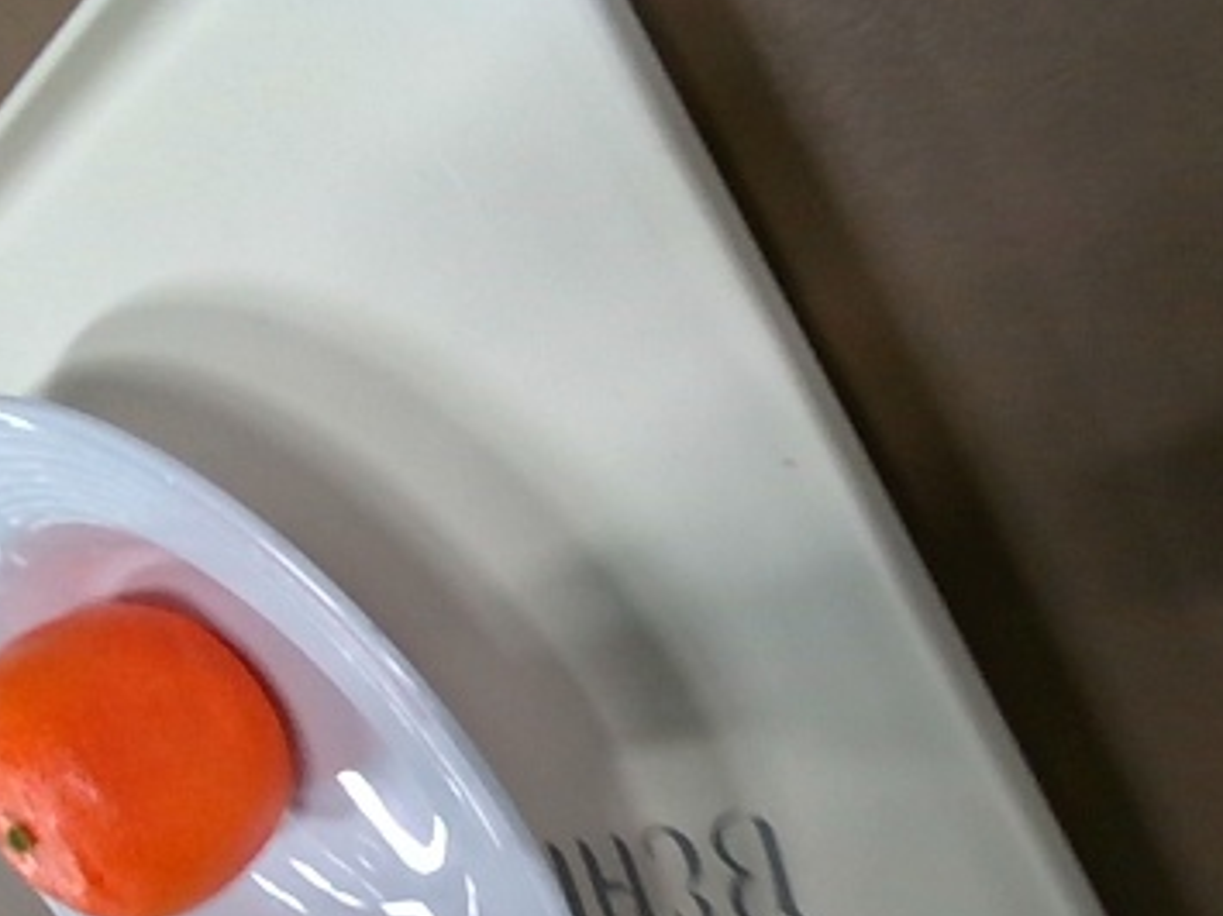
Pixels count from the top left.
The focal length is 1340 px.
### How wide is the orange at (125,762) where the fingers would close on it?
Somewhere near 2.5 inches.

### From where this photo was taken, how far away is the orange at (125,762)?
It's 10.6 inches away.

